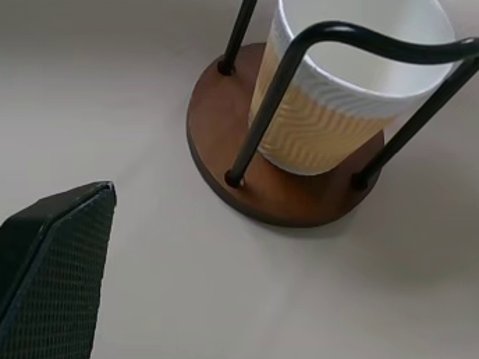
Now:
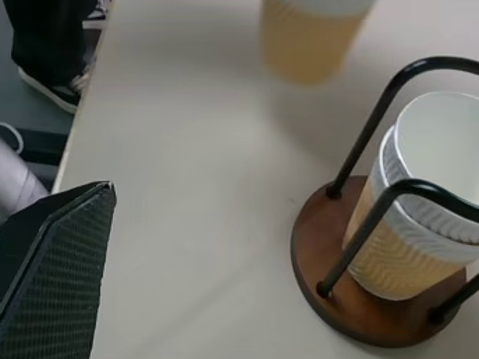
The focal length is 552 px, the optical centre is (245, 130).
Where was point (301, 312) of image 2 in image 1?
[210, 204]
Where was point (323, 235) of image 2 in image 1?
[224, 114]
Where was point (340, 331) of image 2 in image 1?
[256, 219]
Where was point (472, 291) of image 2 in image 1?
[394, 150]
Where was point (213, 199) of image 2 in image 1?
[90, 91]
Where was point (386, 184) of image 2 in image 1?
[289, 37]
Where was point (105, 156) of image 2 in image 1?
out of view
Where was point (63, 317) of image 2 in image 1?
on the gripper
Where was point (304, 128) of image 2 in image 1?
out of view
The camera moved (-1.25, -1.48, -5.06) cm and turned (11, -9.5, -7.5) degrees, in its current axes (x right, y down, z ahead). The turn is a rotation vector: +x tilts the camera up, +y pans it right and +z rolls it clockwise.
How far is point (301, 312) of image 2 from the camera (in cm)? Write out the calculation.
Same point in image 1: (210, 204)
Lens distortion: small
With the camera's turn undone = (210, 204) rotated by (-11, 9.5, 7.5) degrees = (285, 317)
Disparity in x = 285 − 301 = -16 px
Pixels from centre = 285 − 245 = 40 px
Depth = (focal length × move right − pixels from centre × move ahead) ÷ disparity = (552 × (-1.25) − 40 × (-5.06)) ÷ (-16) = (-690 − (-202.4)) ÷ (-16) = -487.6 ÷ (-16) = 30.5 cm
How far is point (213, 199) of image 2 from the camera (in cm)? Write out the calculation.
Same point in image 1: (90, 91)
Lens distortion: small
With the camera's turn undone = (90, 91) rotated by (-11, 9.5, 7.5) degrees = (184, 183)
Disparity in x = 184 − 213 = -29 px
Pixels from centre = 184 − 245 = -61 px
Depth = (focal length × move right − pixels from centre × move ahead) ÷ disparity = (552 × (-1.25) − (-61) × (-5.06)) ÷ (-29) = (-690 − 308.66) ÷ (-29) = -998.66 ÷ (-29) = 34.4 cm
